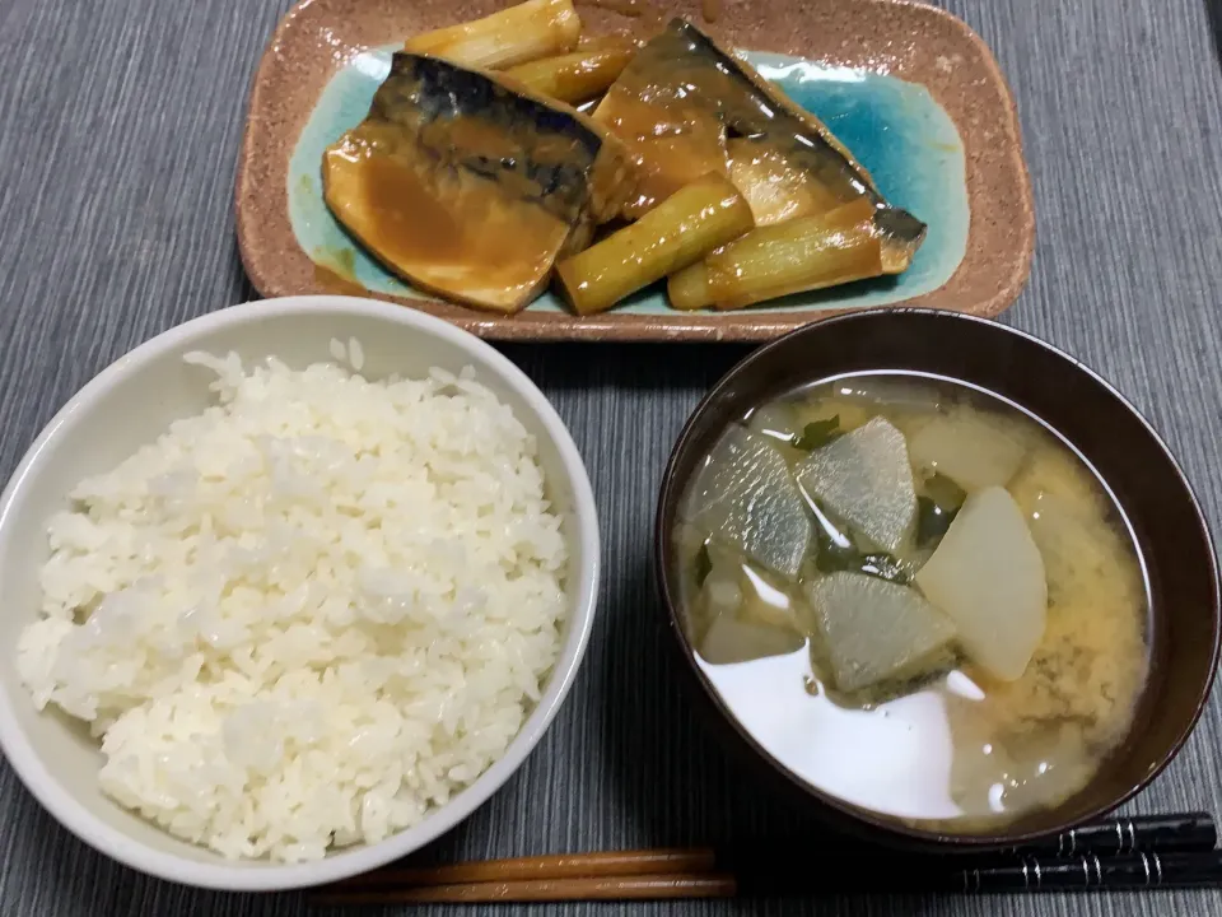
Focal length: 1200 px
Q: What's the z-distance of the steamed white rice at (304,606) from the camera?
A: Roughly 8.7 inches from the viewpoint.
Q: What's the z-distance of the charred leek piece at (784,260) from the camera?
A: Roughly 11.3 inches from the viewpoint.
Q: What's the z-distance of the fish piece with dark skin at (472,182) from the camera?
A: Roughly 11.7 inches from the viewpoint.
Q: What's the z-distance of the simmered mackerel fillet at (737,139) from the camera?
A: Roughly 12.3 inches from the viewpoint.
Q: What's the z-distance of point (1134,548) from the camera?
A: Roughly 9.0 inches from the viewpoint.
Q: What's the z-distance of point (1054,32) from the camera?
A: Roughly 13.4 inches from the viewpoint.
